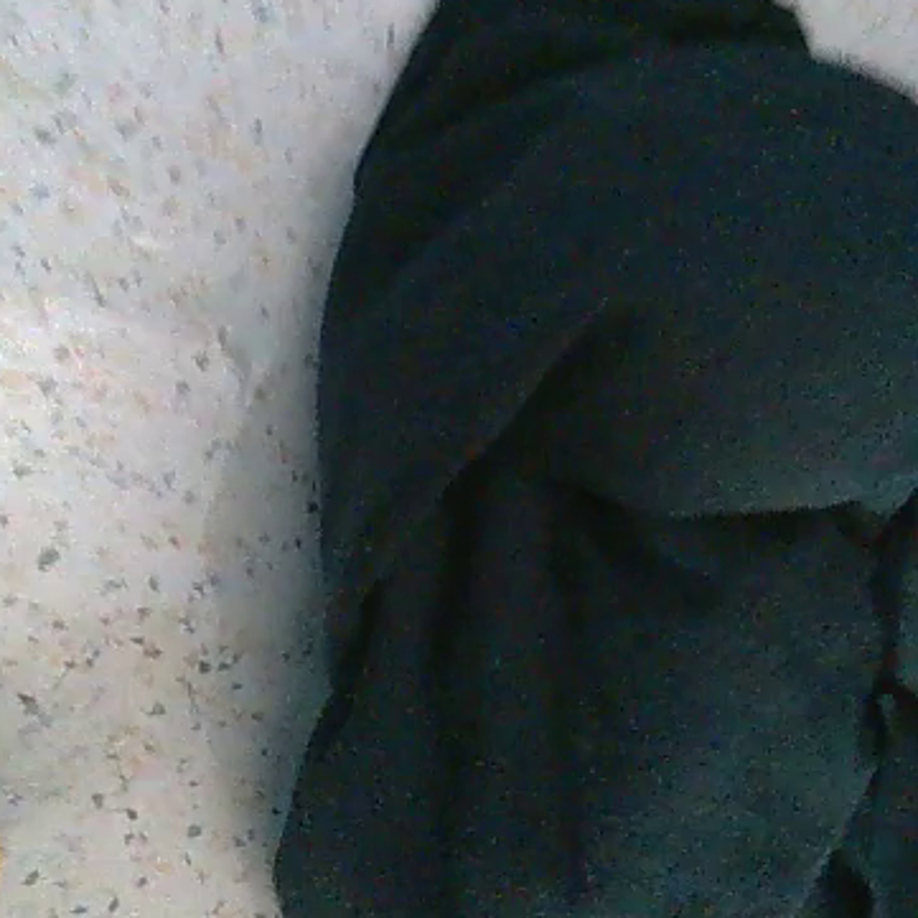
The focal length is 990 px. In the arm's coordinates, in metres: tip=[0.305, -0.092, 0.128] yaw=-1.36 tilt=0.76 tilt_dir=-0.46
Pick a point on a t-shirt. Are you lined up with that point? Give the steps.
T-shirt: at (659, 522)
Spot straight below the gripper: (167, 690)
Error right in the image ≈ 0.076 m
Error up in the image ≈ 0.033 m
Image right, in the arm's axes = (cos(yaw), sin(yaw)) = (cos(-1.36), sin(-1.36)) = (0.209, -0.978)
Image up, in the arm's axes = (-sin(yaw), cos(yaw)) = (0.978, 0.209)
Move = error right × image right + error up × image up = 0.076 × (0.209, -0.978) + 0.033 × (0.978, 0.209) = (0.048, -0.067) m
Goal = tip + move = (0.305, -0.092) + (0.048, -0.067) = (0.353, -0.159) m
Distance to move = √(0.048² + (-0.067)²) = 0.082 m
Lined up (within 0.02 m)? 0.082 ≥ 0.02, so no
